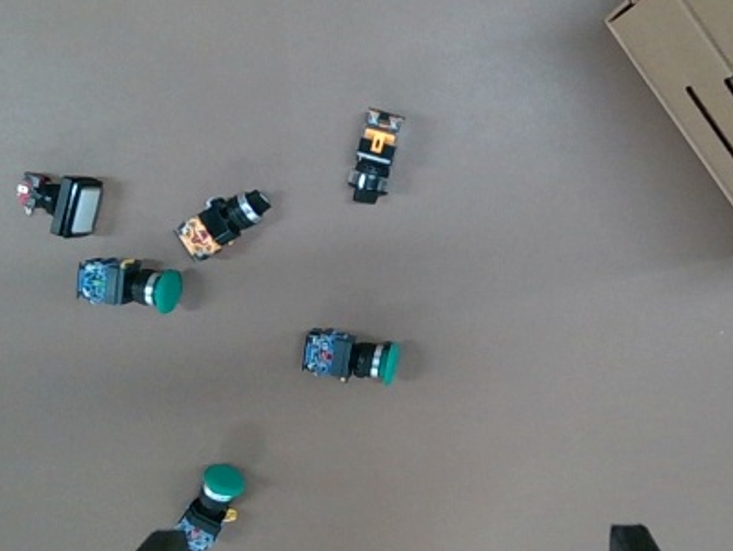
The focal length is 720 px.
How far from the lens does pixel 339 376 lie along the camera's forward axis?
0.621 m

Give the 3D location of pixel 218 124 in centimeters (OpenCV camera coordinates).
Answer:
(-12.4, -12.8, 62.1)

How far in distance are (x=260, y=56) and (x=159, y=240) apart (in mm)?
182

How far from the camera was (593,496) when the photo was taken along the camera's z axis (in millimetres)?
642

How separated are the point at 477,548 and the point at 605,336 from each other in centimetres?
23.5

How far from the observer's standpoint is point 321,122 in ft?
2.005

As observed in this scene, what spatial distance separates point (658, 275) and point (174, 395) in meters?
0.447

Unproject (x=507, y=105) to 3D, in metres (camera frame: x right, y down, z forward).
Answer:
(0.119, -0.143, 0.591)

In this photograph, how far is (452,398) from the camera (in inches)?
25.22

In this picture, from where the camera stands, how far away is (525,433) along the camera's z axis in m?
0.639

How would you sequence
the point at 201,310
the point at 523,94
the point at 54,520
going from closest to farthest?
the point at 523,94 → the point at 201,310 → the point at 54,520

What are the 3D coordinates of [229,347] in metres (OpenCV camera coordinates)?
(-0.121, 0.064, 0.655)

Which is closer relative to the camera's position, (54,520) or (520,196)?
(520,196)

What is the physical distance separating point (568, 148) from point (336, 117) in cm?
19.8

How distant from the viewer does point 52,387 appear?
0.681m

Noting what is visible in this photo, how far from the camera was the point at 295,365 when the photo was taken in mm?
651

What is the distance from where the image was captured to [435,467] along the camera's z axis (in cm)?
65.4

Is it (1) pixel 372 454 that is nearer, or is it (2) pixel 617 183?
(2) pixel 617 183

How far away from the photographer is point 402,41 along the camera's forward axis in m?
0.592

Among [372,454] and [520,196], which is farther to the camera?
[372,454]

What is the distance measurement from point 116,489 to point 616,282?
1.630 ft

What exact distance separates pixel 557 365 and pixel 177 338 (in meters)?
0.340

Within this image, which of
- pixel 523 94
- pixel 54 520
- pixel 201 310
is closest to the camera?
pixel 523 94
